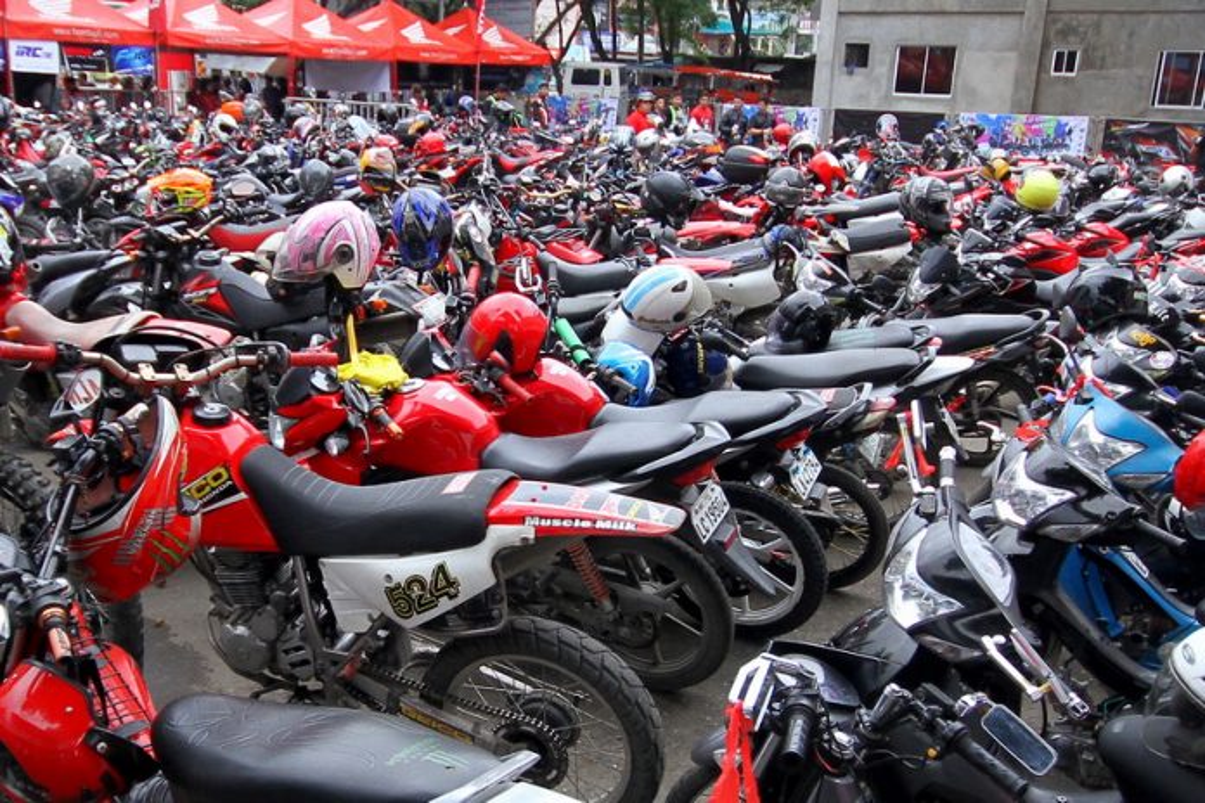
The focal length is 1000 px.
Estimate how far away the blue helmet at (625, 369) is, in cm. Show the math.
Endpoints: (605, 343), (650, 404)
Actual size ≈ 32.7 cm
Apparent size = √((650 − 605)² + (404 − 343)²) = 76 px
Depth = focal length × actual size ÷ apparent size = 1000 × 32.7 ÷ 76 = 430.3 cm
